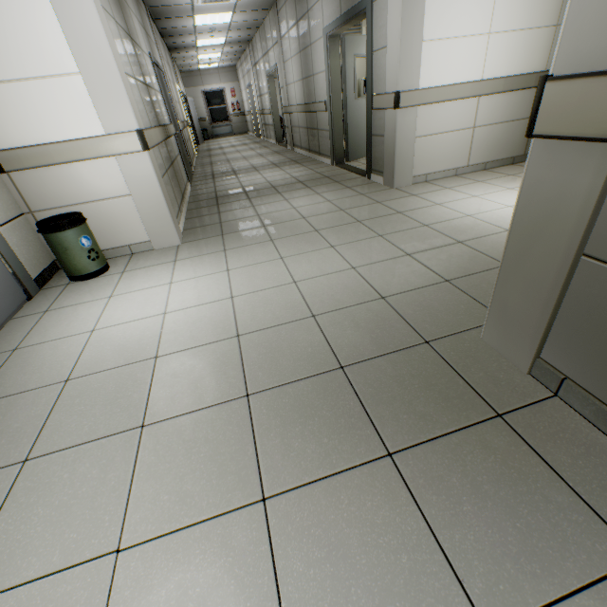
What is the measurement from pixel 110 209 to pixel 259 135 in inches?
536

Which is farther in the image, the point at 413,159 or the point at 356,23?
the point at 356,23

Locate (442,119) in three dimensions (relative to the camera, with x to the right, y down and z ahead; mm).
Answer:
(1865, -2464, 4074)

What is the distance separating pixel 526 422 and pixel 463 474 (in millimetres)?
377

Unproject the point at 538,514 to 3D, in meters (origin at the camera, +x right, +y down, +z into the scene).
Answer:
(0.75, 0.67, 0.97)

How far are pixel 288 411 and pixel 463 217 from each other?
110 inches

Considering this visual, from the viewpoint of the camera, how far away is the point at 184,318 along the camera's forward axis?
216 cm

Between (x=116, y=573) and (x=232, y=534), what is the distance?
37cm

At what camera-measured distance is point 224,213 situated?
430 cm

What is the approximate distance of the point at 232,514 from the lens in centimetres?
107

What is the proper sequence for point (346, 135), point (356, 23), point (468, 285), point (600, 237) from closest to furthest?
point (600, 237) < point (468, 285) < point (356, 23) < point (346, 135)

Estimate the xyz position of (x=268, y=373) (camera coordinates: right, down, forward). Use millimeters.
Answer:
(-185, 372, 1618)

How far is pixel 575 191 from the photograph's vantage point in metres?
1.03

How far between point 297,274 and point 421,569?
1.96 metres

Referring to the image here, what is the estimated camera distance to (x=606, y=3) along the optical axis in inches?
33.1

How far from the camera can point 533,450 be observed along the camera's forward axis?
3.70ft

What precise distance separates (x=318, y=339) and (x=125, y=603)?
1.29m

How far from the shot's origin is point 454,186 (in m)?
4.09

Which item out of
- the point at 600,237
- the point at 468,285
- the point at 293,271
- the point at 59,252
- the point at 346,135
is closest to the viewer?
the point at 600,237

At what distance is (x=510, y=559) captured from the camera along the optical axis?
884mm

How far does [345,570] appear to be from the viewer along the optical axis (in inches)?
35.7

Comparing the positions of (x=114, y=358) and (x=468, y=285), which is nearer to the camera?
(x=114, y=358)

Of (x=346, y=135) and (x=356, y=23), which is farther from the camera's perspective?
(x=346, y=135)
